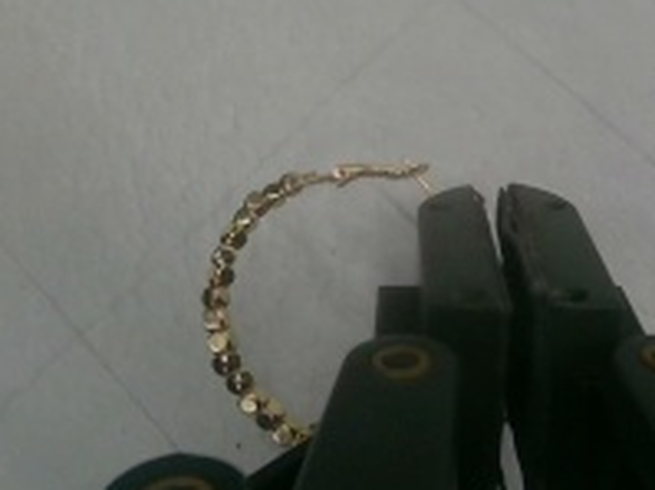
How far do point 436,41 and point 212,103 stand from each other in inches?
1.72

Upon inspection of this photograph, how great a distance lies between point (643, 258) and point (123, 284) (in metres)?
0.09

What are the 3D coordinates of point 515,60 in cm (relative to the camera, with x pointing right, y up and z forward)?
(3.5, 3.4, 12.8)

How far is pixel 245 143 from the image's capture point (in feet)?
0.44

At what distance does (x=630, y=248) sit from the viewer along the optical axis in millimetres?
118

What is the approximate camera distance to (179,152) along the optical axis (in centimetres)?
13.7

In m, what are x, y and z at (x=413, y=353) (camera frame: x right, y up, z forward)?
(0.009, -0.011, 0.074)

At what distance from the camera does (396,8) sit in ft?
0.44

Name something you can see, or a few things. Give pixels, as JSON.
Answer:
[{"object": "gold hoop earring", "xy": [232, 307]}]

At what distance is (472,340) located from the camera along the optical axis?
0.253 feet

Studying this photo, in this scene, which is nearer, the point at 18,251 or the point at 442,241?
the point at 442,241

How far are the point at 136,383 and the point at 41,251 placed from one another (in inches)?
1.21

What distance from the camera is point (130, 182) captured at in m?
0.14

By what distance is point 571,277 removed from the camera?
0.255 ft

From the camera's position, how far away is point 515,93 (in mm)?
127

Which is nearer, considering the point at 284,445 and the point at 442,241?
the point at 442,241
